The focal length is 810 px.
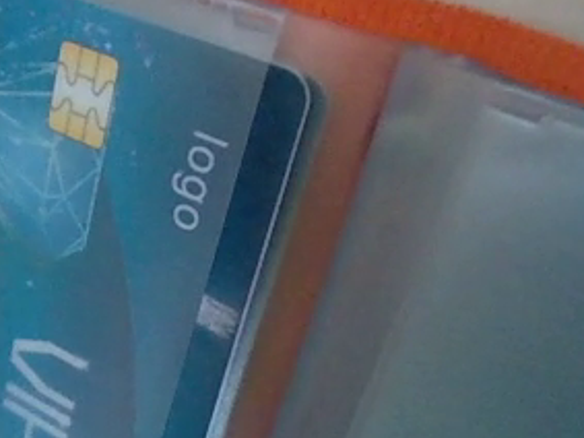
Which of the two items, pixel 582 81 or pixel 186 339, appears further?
pixel 186 339

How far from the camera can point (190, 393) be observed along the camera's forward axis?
10.7 cm

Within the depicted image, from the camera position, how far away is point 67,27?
0.337 feet

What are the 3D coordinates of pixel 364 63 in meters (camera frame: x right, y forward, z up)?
(0.007, 0.091, 0.017)

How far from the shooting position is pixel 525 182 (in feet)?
0.286

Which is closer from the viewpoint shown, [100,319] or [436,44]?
[436,44]

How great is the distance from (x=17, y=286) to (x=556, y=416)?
7.4cm

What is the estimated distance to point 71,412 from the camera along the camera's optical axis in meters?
0.116

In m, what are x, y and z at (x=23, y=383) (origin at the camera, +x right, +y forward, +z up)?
(-0.041, 0.119, -0.025)

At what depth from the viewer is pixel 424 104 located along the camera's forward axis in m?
0.090

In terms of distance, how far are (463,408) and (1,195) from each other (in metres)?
0.068

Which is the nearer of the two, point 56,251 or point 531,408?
point 531,408

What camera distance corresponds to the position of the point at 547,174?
86 millimetres

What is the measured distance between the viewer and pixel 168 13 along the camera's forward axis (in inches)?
3.87

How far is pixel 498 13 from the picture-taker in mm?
86

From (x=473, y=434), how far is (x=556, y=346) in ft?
0.046

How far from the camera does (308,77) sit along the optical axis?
0.306 ft

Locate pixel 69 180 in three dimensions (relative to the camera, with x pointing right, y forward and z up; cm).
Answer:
(-3.0, 10.7, 0.5)

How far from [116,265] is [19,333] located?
23 mm

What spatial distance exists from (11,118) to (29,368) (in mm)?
38

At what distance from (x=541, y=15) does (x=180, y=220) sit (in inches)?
1.83
